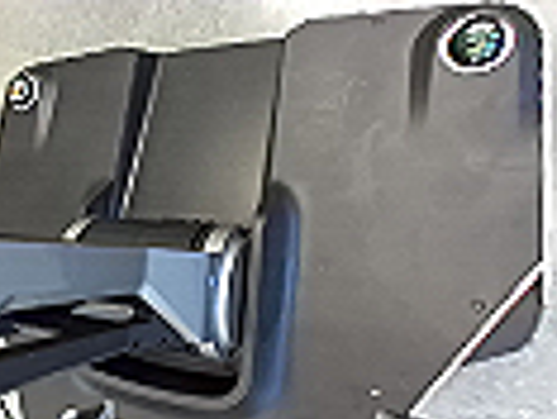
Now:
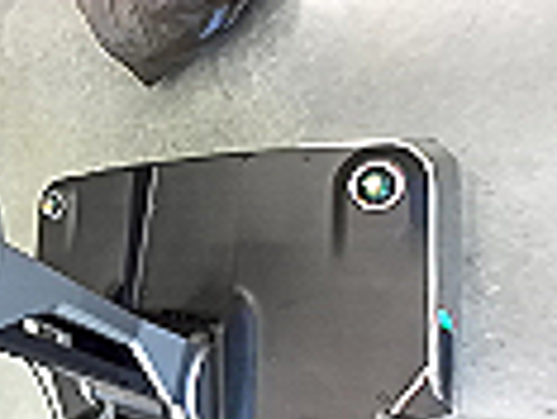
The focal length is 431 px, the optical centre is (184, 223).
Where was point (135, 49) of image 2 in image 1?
out of view
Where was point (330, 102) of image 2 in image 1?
hidden
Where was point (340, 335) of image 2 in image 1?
[418, 230]
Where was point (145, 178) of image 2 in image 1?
[149, 66]
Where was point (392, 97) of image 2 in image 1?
hidden
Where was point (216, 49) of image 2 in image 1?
out of view
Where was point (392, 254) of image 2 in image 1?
[495, 126]
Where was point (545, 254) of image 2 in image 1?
out of view
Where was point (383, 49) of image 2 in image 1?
out of view
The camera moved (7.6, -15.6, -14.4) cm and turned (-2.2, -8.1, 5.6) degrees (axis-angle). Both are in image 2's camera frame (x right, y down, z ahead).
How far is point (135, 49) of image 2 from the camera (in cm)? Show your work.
Match in image 1: out of view, so can't triangulate
Depth ≈ 81.3 cm
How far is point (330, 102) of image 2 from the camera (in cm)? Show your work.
Match in image 1: hidden, so can't triangulate
Depth ≈ 76.9 cm
